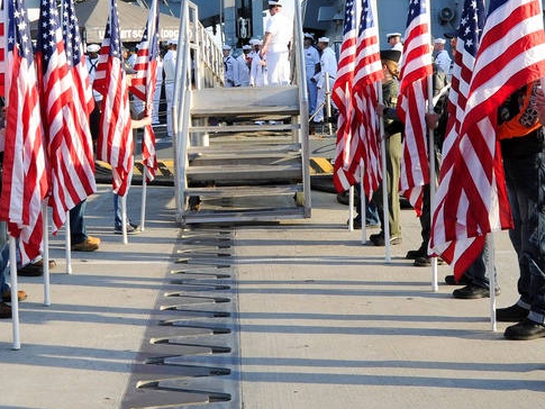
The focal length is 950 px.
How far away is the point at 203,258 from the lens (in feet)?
30.6

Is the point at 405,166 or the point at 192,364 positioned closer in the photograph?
the point at 192,364

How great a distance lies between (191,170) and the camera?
11.6m

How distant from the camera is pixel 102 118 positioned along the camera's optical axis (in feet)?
34.9

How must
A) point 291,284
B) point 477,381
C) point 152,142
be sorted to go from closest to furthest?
point 477,381
point 291,284
point 152,142

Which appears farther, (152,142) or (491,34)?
(152,142)

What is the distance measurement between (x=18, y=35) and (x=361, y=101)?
427 centimetres

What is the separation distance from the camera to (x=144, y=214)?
37.1ft

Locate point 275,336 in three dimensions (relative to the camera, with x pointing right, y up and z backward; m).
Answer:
(0.02, -0.85, -6.15)

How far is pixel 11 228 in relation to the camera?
20.0 feet

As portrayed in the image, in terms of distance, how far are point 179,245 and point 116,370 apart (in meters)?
4.77

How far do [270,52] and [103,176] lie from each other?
13.8 ft

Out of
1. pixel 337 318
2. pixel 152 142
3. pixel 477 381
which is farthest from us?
pixel 152 142

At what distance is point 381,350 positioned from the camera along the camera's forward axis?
5.84m

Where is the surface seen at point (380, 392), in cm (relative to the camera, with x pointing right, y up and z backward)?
(56, -97, -495)

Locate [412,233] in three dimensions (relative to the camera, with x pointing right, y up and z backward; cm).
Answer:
(160, -32, -1080)

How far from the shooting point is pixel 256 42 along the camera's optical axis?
18.4 meters

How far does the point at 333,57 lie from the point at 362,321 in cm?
1256

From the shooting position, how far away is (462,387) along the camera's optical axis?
502 centimetres

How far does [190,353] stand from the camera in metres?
5.77

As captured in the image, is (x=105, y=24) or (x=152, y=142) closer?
(x=152, y=142)

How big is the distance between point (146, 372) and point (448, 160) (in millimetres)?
2349

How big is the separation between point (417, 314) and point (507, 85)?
6.73ft
